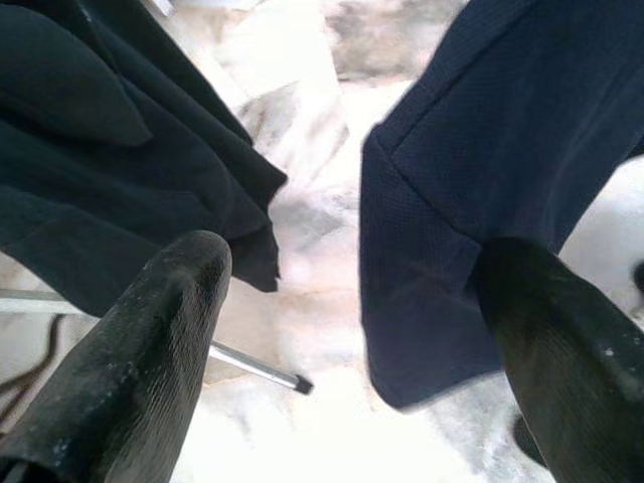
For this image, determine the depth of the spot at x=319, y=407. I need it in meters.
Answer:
approximately 0.747m
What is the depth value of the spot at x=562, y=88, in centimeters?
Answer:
approximately 8.1cm
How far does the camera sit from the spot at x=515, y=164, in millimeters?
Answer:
approximately 87mm
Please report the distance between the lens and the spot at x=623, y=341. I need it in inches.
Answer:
approximately 2.4in
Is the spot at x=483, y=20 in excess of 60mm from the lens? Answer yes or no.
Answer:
yes
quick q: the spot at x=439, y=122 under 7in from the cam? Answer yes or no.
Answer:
yes
